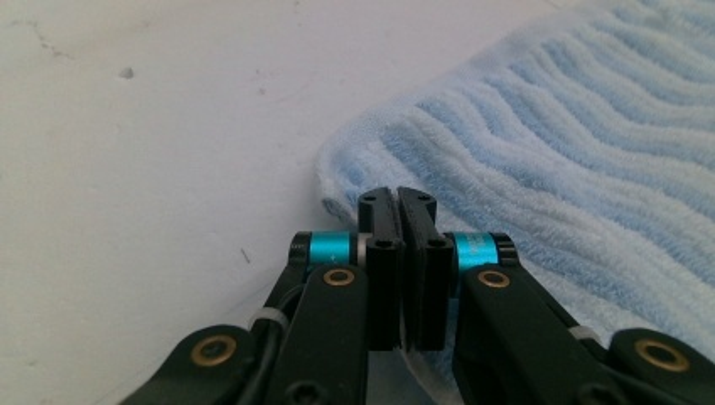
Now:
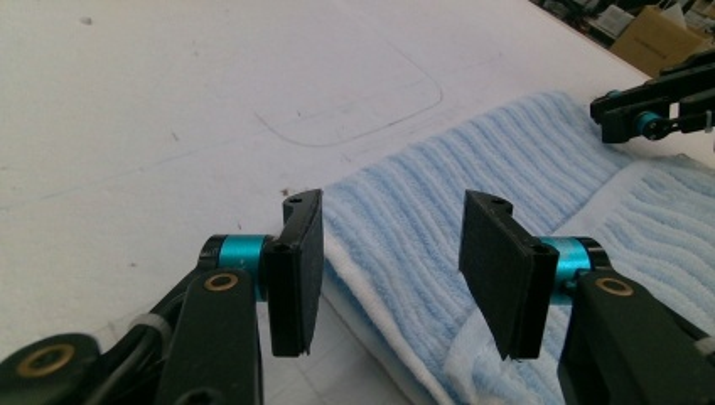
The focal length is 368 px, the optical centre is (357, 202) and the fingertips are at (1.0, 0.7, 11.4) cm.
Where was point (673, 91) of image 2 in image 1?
out of view
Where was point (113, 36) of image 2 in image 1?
[158, 88]
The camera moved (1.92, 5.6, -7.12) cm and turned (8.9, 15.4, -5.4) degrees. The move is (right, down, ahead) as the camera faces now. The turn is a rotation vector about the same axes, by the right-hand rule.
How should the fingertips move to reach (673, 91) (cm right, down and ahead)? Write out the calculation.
Match in image 1: out of view, so can't triangulate
Estimated depth ≈ 25.5 cm
Right of the camera ≈ 22.2 cm
Down from the camera ≈ -7.8 cm
From the fingertips = (right, down, depth) − fingertips = (22.2, -7.8, 25.5) − (1.0, 0.7, 11.4) = (21.2, -8.5, 14.1) cm
Between the fingers? no
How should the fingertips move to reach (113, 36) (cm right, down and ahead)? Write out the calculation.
Match in image 1: (158, 88)
Lens distortion: small
With the camera's turn undone = (158, 88) rotated by (-8.9, -15.4, 5.4) degrees = (30, 106)
Parallax in x = 30 − 113 = -83 px
Pixels from centre = 30 − 357 = -327 px
Depth = (focal length × move right − pixels from centre × move ahead) ÷ parallax = (368 × 1.92 − (-327) × (-7.12)) ÷ (-83) = (706.56 − 2328.24) ÷ (-83) = -1621.68 ÷ (-83) = 19.5 cm
Right of the camera ≈ -13.1 cm
Down from the camera ≈ -8.9 cm
From the fingertips = (right, down, depth) − fingertips = (-13.1, -8.9, 19.5) − (1.0, 0.7, 11.4) = (-14.1, -9.6, 8.1) cm
Between the fingers? no
